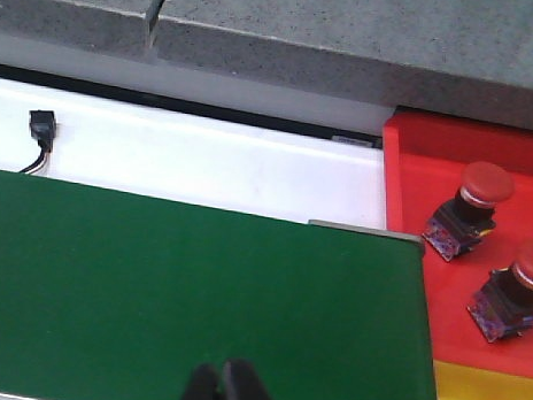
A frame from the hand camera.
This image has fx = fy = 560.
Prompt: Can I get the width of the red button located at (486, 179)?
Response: 3.5 centimeters.

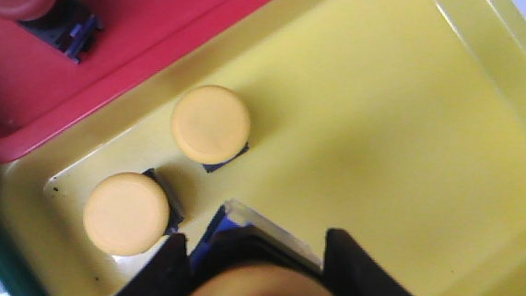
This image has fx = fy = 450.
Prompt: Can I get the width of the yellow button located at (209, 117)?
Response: 3.7 centimeters.

